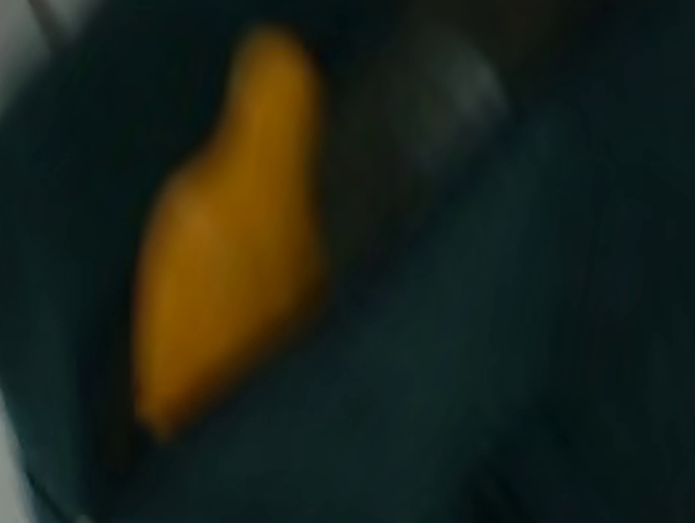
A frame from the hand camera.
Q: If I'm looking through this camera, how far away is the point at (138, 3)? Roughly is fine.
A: The point at (138, 3) sits about 0.40 m away.
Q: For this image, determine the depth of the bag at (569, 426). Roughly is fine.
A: 0.30 m.
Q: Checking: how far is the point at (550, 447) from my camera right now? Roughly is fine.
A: The point at (550, 447) sits about 0.30 m away.
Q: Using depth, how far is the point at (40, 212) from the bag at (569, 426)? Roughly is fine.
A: Estimated: 0.14 m.
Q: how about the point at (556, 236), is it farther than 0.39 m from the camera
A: no
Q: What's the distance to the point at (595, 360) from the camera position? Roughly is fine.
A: 0.30 m, roughly.
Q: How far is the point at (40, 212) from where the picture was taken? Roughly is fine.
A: 0.38 m from the camera.
